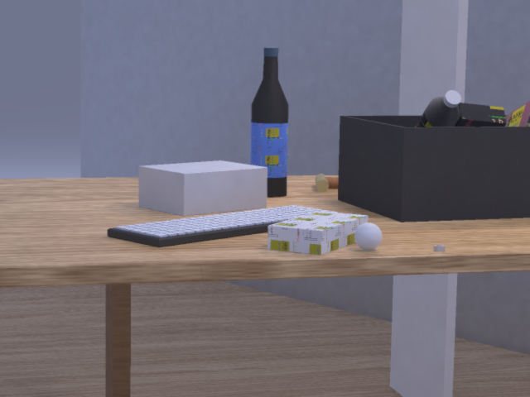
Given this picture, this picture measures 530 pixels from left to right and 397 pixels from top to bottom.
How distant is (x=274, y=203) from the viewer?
8.118ft

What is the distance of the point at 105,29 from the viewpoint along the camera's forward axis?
273.77 inches

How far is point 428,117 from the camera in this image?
2.36m

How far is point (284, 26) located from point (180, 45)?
30.63 inches

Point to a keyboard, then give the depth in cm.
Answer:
(207, 227), 205.4 cm

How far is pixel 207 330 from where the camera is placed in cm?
535.7

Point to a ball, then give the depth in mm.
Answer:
(368, 236), 1939 mm

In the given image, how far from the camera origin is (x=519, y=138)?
90.99 inches

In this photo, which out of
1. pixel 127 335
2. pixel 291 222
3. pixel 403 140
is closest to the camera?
pixel 291 222

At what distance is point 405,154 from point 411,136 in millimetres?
34

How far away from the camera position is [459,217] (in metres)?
2.29

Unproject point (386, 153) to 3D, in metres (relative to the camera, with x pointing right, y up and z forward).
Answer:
(0.222, 0.083, 2.308)

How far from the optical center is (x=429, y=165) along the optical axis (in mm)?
2258

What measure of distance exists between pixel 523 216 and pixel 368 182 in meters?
0.29

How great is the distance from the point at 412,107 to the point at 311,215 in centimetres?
230.0

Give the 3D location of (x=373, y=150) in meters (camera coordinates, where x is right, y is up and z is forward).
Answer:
(0.203, 0.089, 2.364)

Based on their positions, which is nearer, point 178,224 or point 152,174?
point 178,224

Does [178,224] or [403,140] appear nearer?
[178,224]

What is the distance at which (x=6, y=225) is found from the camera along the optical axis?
2.14 m
